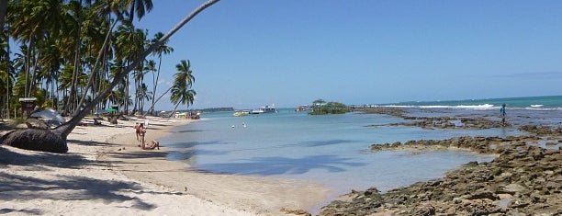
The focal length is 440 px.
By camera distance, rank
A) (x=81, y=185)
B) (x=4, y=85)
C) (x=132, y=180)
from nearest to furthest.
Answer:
(x=81, y=185)
(x=132, y=180)
(x=4, y=85)

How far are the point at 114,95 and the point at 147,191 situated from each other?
67.4 meters

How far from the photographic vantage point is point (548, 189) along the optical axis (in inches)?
418

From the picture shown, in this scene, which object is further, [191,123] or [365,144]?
[191,123]

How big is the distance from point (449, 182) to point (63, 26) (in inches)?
1046

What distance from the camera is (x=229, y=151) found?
982 inches

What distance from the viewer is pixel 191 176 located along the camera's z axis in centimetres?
1520

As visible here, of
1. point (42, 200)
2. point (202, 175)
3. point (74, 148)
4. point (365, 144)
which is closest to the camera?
point (42, 200)

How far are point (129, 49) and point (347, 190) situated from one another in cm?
4960

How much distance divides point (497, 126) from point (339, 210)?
33.9m

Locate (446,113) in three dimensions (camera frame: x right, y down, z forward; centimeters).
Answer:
(2940, 98, 7875)

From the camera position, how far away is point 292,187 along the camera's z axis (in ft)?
44.3

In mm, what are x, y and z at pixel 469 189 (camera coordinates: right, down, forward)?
(4779, 2070, 11242)

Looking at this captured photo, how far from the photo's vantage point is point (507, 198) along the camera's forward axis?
10562 millimetres

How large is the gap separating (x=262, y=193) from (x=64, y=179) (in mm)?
5109

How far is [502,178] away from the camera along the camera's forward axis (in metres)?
12.4

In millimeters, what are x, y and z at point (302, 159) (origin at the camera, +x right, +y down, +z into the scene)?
(994, 2369, 20453)

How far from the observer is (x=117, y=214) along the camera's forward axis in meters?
7.96

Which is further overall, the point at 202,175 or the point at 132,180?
the point at 202,175

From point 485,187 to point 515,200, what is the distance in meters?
1.48

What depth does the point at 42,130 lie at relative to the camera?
16.8 m

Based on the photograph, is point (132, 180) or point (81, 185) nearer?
point (81, 185)

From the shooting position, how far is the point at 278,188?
13211 millimetres
